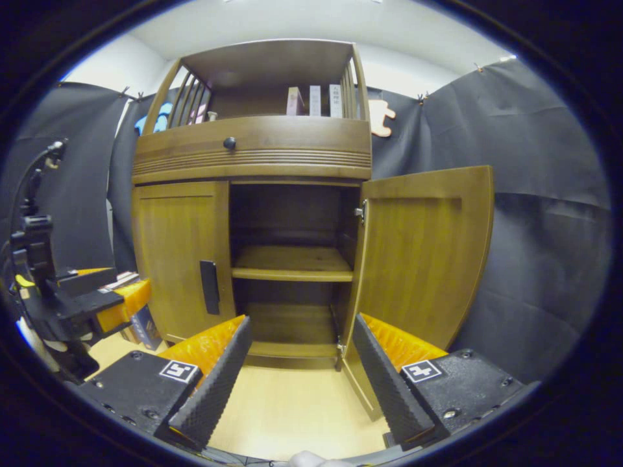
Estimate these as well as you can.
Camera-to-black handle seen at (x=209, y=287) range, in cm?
38.7cm
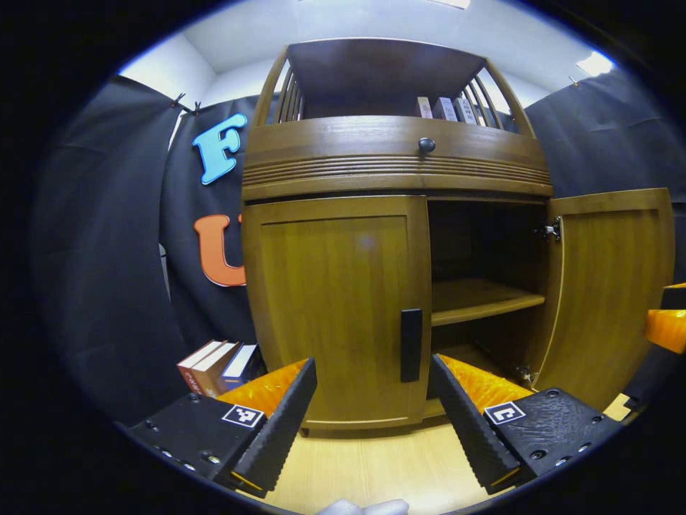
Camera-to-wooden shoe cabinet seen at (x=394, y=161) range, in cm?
30.7cm
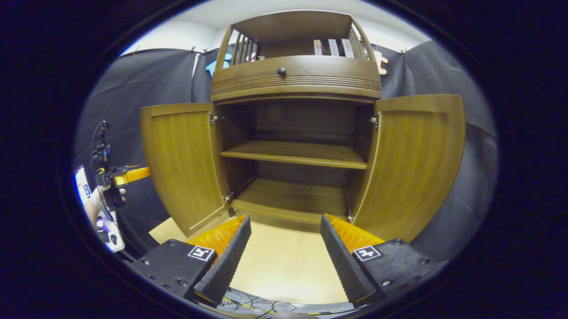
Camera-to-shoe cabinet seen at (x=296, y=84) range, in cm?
34.9cm
